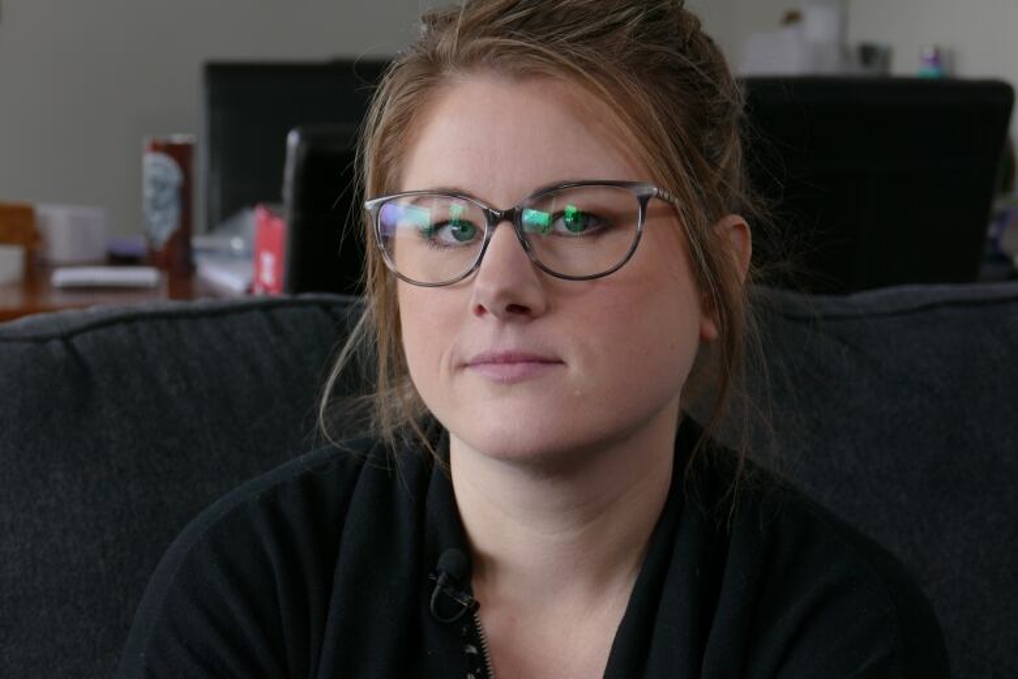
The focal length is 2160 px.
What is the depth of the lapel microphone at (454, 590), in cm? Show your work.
Edge pixels: (444, 550), (459, 620)
Actual size across the line of sight ≈ 3.6 cm
Size in the image = √((459 − 444)² + (620 − 550)²) = 72 px
Depth = focal length × actual size / size in the image = 2160 × 3.6 / 72 = 108.0 cm
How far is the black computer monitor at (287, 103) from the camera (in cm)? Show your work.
Edge pixels: (202, 67), (387, 67)
Actual size across the line of sight ≈ 20.2 cm
Size in the image = 387 − 202 = 185 px
Depth = focal length × actual size / size in the image = 2160 × 20.2 / 185 = 235.8 cm
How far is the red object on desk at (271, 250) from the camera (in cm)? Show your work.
Edge pixels: (270, 206), (267, 296)
Actual size across the line of sight ≈ 7.4 cm
Size in the image = √((270 − 267)² + (296 − 206)²) = 90 px
Depth = focal length × actual size / size in the image = 2160 × 7.4 / 90 = 177.6 cm
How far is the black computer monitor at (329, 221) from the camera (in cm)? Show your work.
Edge pixels: (323, 126), (323, 292)
Actual size across the line of sight ≈ 11.0 cm
Size in the image = 292 − 126 = 166 px
Depth = focal length × actual size / size in the image = 2160 × 11.0 / 166 = 143.1 cm
